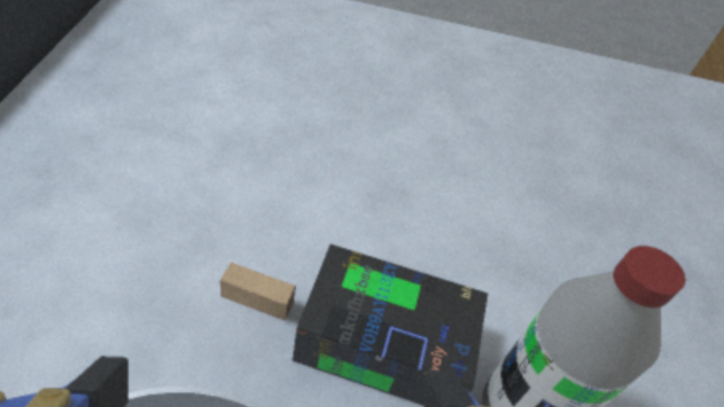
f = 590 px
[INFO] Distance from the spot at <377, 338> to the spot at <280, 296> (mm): 85
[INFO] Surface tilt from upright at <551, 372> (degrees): 0
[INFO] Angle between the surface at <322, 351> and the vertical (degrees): 0
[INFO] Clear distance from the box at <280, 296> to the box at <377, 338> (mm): 15
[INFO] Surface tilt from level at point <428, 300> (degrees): 0
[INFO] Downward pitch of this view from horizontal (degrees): 47
